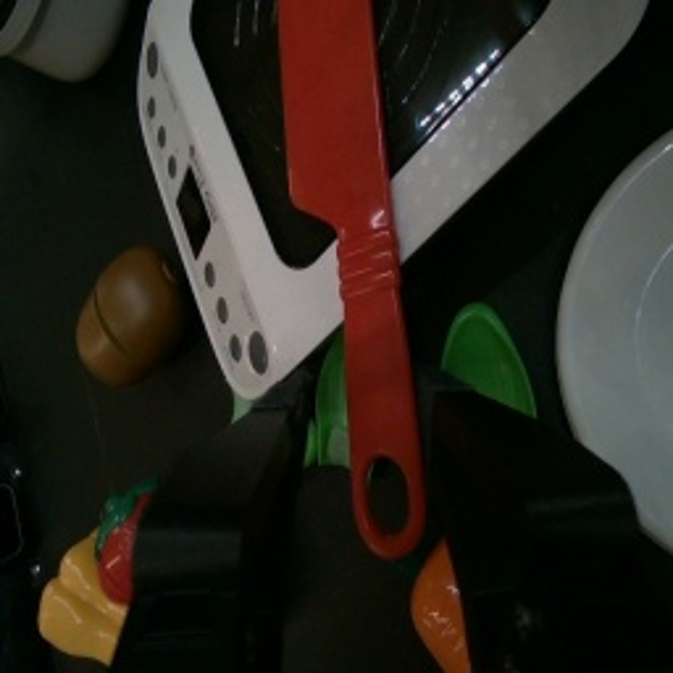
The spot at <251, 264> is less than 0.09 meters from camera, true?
no
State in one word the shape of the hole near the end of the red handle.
Oval
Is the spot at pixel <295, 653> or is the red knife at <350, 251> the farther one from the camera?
the spot at pixel <295, 653>
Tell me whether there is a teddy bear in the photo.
No, there isn't.
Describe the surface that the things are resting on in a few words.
A dark, plain surface
